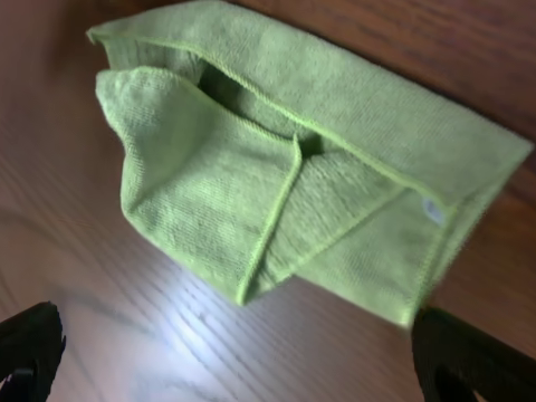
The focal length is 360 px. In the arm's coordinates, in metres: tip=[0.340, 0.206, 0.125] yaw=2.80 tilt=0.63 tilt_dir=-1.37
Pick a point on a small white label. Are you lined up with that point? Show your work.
Small white label: at (432, 211)
Spot straight below the gripper: (306, 280)
Error right in the picture ≈ 0.065 m
Error up in the picture ≈ 0.039 m
Picture right, in the arm's axes = (cos(yaw), sin(yaw)) = (cos(2.80), sin(2.80)) = (-0.942, 0.335)
Picture up, in the arm's axes = (-sin(yaw), cos(yaw)) = (-0.335, -0.942)
Move = error right × picture right + error up × picture up = 0.065 × (-0.942, 0.335) + 0.039 × (-0.335, -0.942) = (-0.074, -0.015) m
Target = tip + move = (0.340, 0.206) + (-0.074, -0.015) = (0.266, 0.191) m
Distance to move = √((-0.074)² + (-0.015)²) = 0.076 m
Lined up (within 0.02 m)? 0.076 ≥ 0.02, so no
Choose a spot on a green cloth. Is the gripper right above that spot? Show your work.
Green cloth: at (314, 173)
Spot straight below the gripper: (306, 280)
Error right in the picture ≈ 0.006 m
Error up in the picture ≈ 0.061 m
Picture right, in the arm's axes = (cos(yaw), sin(yaw)) = (cos(2.80), sin(2.80)) = (-0.942, 0.335)
Picture up, in the arm's axes = (-sin(yaw), cos(yaw)) = (-0.335, -0.942)
Move = error right × picture right + error up × picture up = 0.006 × (-0.942, 0.335) + 0.061 × (-0.335, -0.942) = (-0.026, -0.055) m
Target = tip + move = (0.340, 0.206) + (-0.026, -0.055) = (0.314, 0.151) m
Distance to move = √((-0.026)² + (-0.055)²) = 0.061 m
Lined up (within 0.02 m)? 0.061 ≥ 0.02, so no
